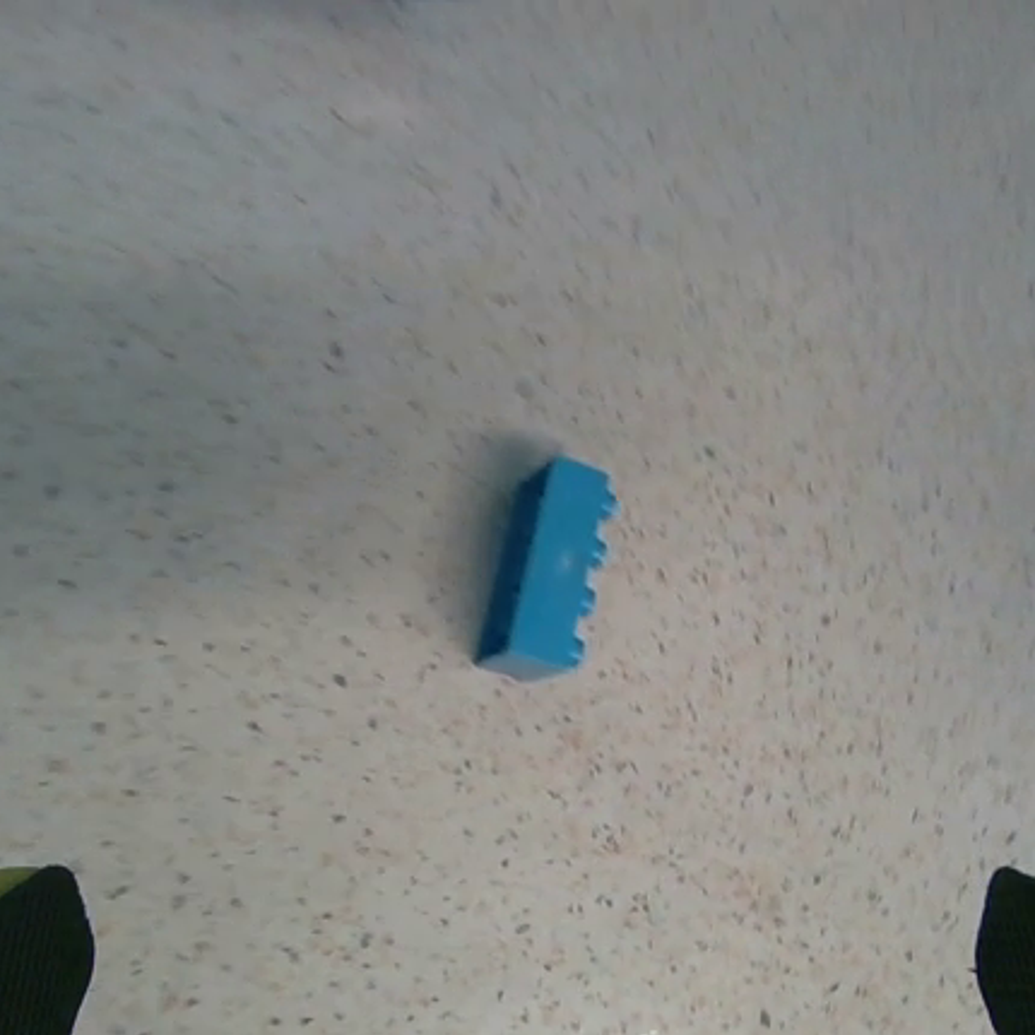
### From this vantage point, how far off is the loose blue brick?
roughly 27.4 cm

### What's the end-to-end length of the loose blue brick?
roughly 6.6 cm

